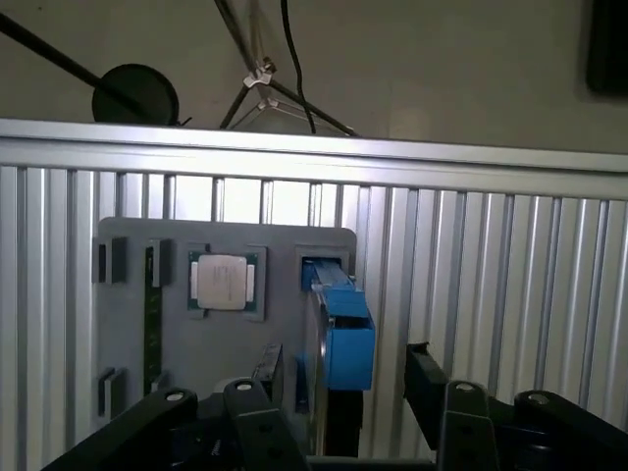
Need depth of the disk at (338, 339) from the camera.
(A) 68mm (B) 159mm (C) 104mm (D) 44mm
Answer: B
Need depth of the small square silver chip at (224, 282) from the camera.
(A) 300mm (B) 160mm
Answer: A
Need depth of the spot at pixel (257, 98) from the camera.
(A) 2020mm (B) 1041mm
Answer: B
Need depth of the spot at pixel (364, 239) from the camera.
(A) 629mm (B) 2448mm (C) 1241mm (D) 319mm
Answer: D
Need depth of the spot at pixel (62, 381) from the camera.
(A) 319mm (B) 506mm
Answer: A
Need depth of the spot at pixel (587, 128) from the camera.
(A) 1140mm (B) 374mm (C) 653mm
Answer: A
